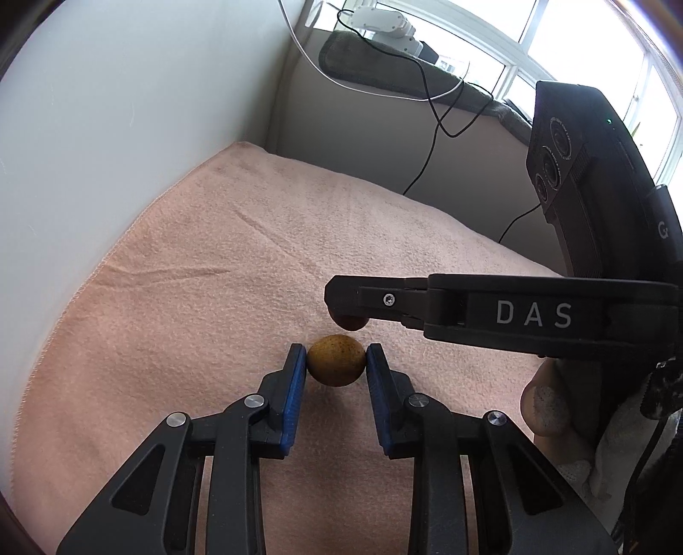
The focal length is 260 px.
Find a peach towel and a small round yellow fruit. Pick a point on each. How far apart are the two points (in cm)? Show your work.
Peach towel: pixel (200, 301), depth ≈ 13.7 cm
Small round yellow fruit: pixel (335, 359), depth ≈ 11.1 cm
Offset in the image plane ≈ 8.1 cm
Depth offset = 13.7 − 11.1 = 2.6 cm
Distance = √(offset in the image plane² + depth offset²) = √(8.1² + 2.6²) = 8.5 cm
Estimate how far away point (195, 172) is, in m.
0.209
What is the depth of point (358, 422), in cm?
12.1
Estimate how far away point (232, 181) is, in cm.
22.2
